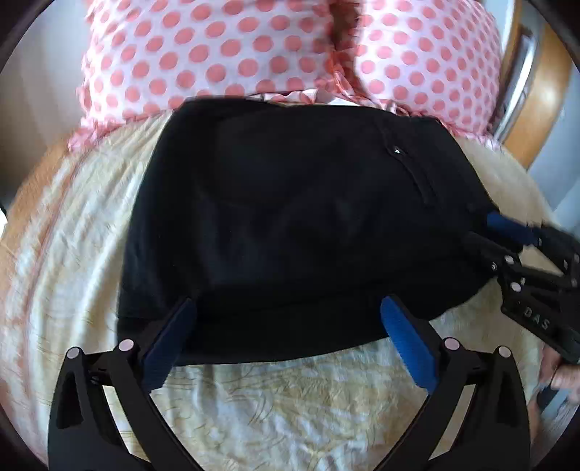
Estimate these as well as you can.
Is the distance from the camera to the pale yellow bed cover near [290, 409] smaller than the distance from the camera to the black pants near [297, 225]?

Yes.

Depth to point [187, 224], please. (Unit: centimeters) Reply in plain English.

Point [187, 224] appears at a camera distance of 13.0 cm.

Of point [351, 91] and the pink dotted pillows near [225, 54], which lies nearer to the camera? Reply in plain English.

In the depth comparison of point [351, 91] and the pink dotted pillows near [225, 54], the closer one is the pink dotted pillows near [225, 54].

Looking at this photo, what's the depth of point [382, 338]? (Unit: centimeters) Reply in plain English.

Point [382, 338] has a depth from the camera of 11.7 cm.

